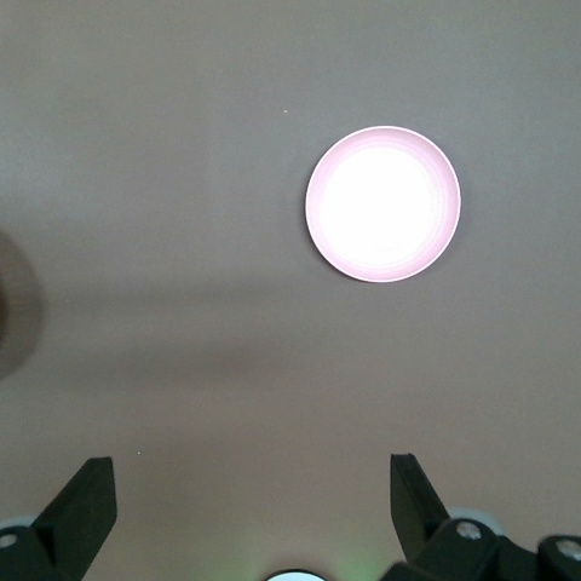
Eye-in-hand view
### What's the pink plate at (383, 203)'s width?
roughly 19.9 cm

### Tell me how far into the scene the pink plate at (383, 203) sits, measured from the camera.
roughly 61.1 cm

